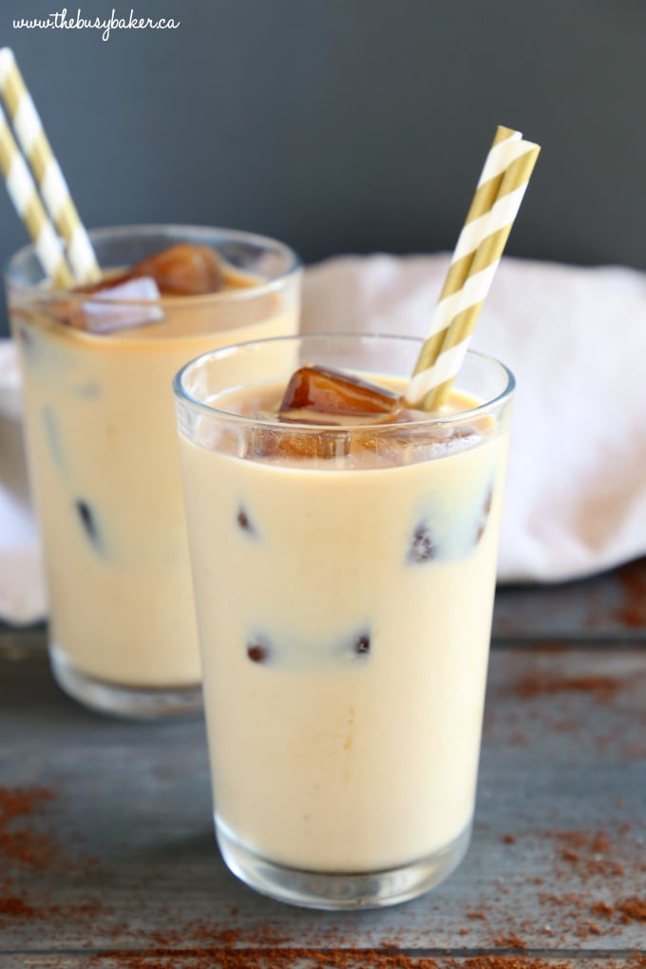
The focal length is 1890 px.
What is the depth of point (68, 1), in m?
0.660
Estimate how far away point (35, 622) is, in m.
0.650
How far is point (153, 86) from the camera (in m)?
0.691
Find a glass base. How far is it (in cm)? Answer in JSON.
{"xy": [341, 881], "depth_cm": 48.6}
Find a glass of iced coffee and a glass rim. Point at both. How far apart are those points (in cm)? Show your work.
Glass of iced coffee: at (341, 610), depth ≈ 45.6 cm
Glass rim: at (338, 427), depth ≈ 44.1 cm
Gap in the image plane ≈ 4.4 cm
Depth gap = 45.6 − 44.1 = 1.5 cm
Straight-line distance = √(gap in the image plane² + depth gap²) = √(4.4² + 1.5²) = 4.6 cm
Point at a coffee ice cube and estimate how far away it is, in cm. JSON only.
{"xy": [336, 393], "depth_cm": 47.1}
